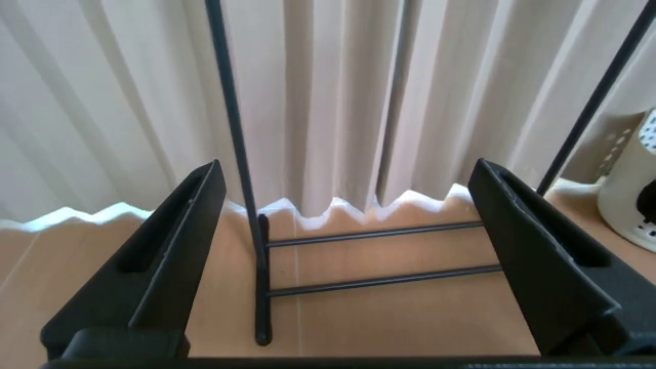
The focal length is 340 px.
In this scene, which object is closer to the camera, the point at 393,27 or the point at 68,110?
the point at 393,27

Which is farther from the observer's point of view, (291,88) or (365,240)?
(365,240)

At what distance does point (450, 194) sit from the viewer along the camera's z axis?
1234mm

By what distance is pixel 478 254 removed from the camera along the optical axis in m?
1.041

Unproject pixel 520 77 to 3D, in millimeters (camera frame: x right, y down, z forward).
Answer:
(534, -291, 907)

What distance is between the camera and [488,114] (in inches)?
40.12

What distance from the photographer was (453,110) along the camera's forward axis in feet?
3.078

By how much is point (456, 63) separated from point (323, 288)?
69.9cm

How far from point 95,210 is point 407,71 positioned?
3.632ft

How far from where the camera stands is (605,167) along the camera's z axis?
116.5cm

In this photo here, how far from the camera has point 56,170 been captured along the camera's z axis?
101.9 centimetres

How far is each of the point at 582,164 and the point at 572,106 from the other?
1.011 ft

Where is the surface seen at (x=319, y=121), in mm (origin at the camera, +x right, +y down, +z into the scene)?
(-10, -170, 913)

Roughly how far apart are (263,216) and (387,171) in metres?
0.436

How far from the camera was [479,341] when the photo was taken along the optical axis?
84.1 cm

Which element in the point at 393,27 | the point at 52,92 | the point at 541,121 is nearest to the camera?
the point at 393,27

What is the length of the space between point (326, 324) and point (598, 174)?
109.9 centimetres

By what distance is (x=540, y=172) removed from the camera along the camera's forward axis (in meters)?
1.168

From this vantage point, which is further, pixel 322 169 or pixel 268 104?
pixel 322 169

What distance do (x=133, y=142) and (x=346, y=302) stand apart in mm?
755

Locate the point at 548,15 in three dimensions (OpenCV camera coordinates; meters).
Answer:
(0.538, -0.401, 0.794)

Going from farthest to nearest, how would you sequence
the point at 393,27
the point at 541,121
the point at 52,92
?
the point at 541,121 > the point at 52,92 > the point at 393,27

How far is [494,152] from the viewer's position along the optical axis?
107.5 cm
